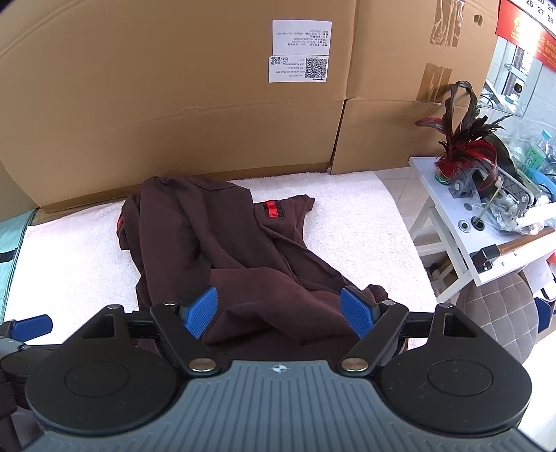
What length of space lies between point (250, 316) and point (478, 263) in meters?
0.320

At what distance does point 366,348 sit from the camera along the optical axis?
6.3cm

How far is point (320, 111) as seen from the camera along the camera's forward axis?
30.8cm

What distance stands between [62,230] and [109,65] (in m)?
0.339

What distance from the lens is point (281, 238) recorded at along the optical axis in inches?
11.89

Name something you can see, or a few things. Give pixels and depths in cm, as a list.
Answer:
- towel (348, 223): 36.6 cm
- white side table (452, 223): 35.2 cm
- quilted stool (497, 313): 42.8 cm

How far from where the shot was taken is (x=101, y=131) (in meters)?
0.278

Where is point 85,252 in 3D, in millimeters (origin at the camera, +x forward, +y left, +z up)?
(338, 330, -34)

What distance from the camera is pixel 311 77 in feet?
0.866

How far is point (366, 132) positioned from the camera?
34.4cm

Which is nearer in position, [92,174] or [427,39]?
[427,39]

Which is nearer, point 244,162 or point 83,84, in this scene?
point 83,84

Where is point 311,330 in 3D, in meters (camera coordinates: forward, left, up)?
(0.209, -0.024, -0.084)

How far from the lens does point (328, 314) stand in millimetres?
209

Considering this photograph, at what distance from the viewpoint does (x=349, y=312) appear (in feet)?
0.381

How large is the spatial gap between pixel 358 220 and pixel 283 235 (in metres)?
0.126

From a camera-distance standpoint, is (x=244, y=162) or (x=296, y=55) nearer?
(x=296, y=55)

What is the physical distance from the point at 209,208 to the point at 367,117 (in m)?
0.250
